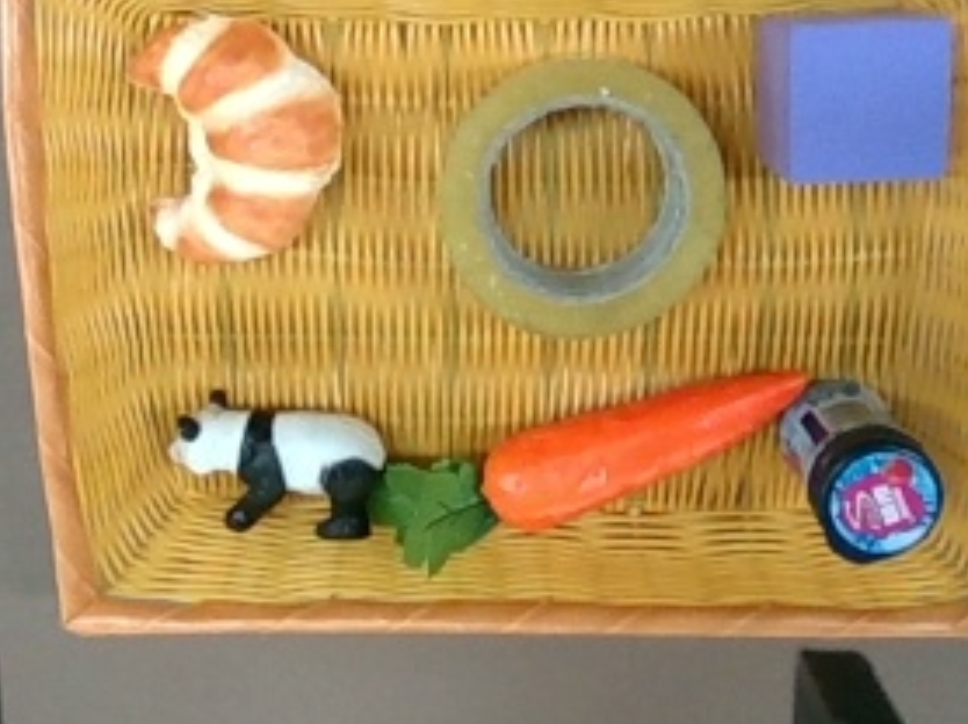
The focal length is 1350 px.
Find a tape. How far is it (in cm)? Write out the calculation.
Location: (621, 294)
Endpoints: (440, 198), (726, 198)
Size in the image = 726 - 440 = 286 px
Real size ≈ 11.1 cm
Depth = focal length × real size / size in the image = 1350 × 11.1 / 286 = 52.4 cm
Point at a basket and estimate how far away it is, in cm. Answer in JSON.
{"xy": [914, 290], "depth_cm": 57.1}
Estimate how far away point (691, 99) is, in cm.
56.7
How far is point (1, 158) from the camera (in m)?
0.580
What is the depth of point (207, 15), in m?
0.561
